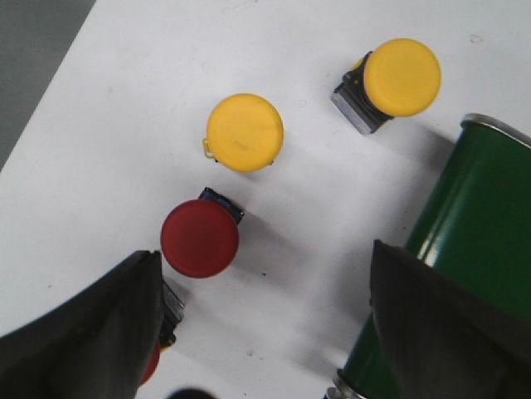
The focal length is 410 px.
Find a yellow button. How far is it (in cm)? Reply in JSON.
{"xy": [402, 70], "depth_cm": 20.3}
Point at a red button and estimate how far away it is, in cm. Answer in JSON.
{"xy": [200, 238], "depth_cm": 20.0}
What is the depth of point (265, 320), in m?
0.28
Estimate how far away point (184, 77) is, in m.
0.27
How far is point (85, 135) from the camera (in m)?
0.27
